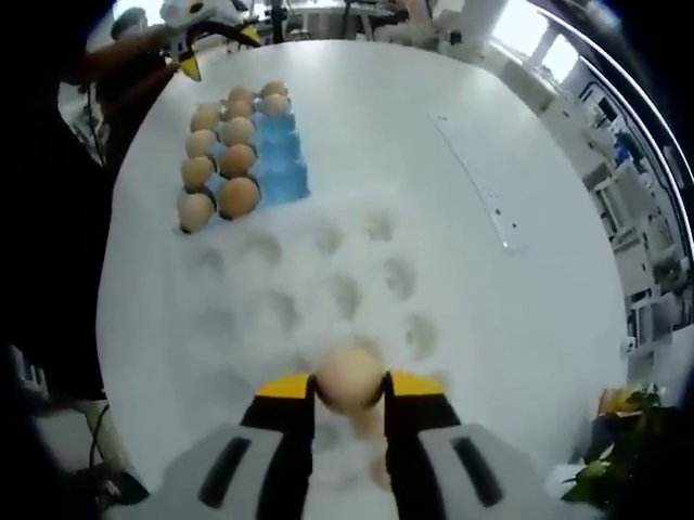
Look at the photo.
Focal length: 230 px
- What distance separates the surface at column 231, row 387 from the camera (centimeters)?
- about 15.5cm
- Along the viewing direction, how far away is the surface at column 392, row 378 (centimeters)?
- about 9.8cm
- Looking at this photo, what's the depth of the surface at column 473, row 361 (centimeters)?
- about 19.4cm
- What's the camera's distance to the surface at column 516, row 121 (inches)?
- about 15.6in
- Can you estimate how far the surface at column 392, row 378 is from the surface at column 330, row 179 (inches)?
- about 8.2in
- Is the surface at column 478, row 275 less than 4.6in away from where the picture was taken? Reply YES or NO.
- NO
